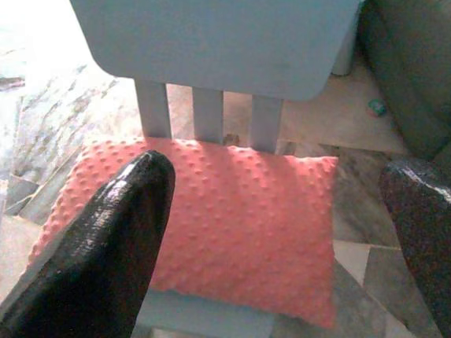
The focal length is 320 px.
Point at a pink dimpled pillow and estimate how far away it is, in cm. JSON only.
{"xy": [212, 220], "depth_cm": 42.9}
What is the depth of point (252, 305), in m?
0.42
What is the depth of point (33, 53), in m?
1.24
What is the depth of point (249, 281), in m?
0.41
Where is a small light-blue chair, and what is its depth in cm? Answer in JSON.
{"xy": [212, 23], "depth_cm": 40.7}
